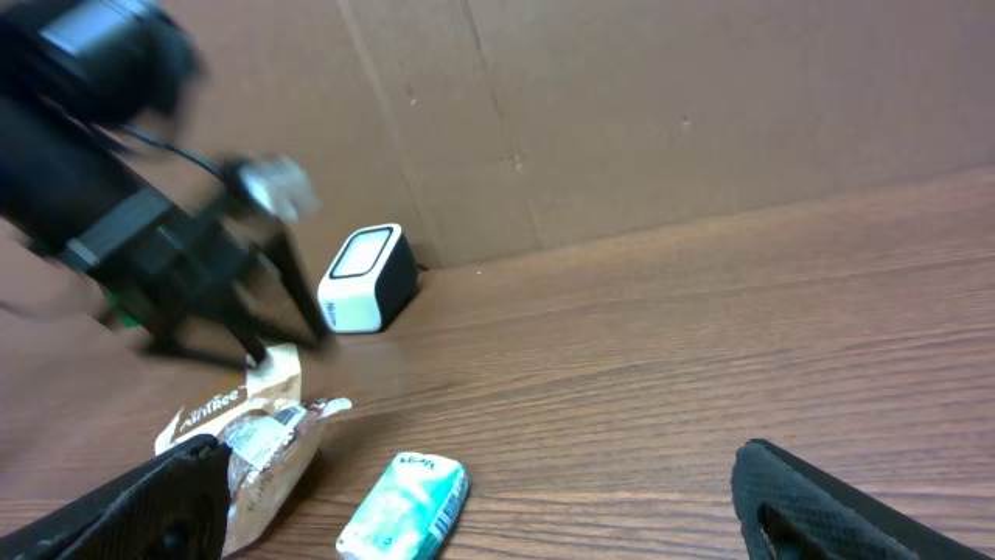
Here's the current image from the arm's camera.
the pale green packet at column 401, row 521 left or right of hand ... left
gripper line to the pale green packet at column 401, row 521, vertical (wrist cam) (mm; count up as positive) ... -179
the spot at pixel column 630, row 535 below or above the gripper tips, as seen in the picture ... below
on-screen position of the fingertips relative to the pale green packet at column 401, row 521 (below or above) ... above
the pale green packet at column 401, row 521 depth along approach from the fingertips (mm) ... 135
